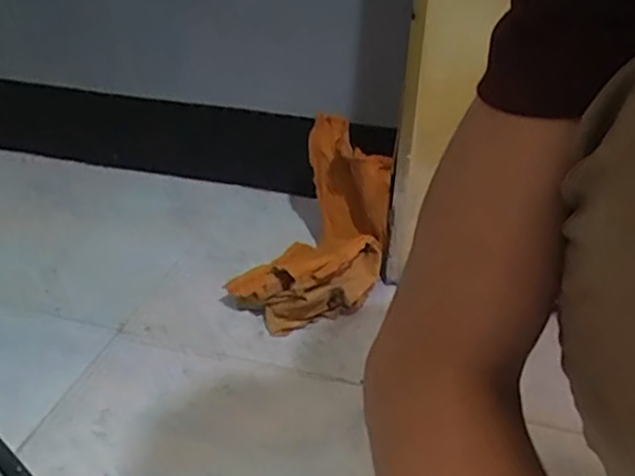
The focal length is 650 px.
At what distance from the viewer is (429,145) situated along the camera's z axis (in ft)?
2.322

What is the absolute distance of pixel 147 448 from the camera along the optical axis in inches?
24.51

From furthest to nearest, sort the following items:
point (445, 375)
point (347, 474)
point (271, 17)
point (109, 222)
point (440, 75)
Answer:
point (109, 222) > point (271, 17) > point (440, 75) > point (347, 474) > point (445, 375)

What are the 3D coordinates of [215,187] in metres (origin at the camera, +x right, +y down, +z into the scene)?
(-0.157, -0.078, 1.004)

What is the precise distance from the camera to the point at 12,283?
830 millimetres

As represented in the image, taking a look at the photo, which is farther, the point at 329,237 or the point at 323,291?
the point at 329,237

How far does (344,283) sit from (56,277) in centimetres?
38.8

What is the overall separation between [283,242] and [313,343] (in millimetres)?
206

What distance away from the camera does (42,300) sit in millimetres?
801

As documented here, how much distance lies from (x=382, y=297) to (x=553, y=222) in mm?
544

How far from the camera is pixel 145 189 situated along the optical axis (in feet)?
3.388

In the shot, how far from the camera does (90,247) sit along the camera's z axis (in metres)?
0.926

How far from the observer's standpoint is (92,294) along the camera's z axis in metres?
0.827

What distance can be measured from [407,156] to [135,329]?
1.210 ft

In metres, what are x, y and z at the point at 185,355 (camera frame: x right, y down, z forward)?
(-0.146, 0.131, 0.722)

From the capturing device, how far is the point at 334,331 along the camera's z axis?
29.21 inches

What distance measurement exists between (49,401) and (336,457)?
29.3 centimetres

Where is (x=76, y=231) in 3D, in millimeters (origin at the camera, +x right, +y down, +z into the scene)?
(-356, -10, 960)

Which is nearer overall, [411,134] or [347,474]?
[347,474]

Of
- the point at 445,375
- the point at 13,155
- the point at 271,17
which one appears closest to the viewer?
the point at 445,375

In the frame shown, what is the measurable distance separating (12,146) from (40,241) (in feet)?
0.981

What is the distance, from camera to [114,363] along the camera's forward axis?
2.309 ft

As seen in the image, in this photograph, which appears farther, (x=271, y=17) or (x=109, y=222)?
(x=109, y=222)
